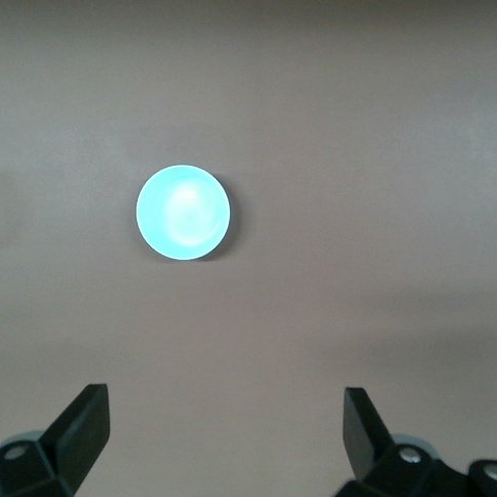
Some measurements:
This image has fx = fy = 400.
The width across the blue bowl at column 183, row 209 works out to 118 mm.
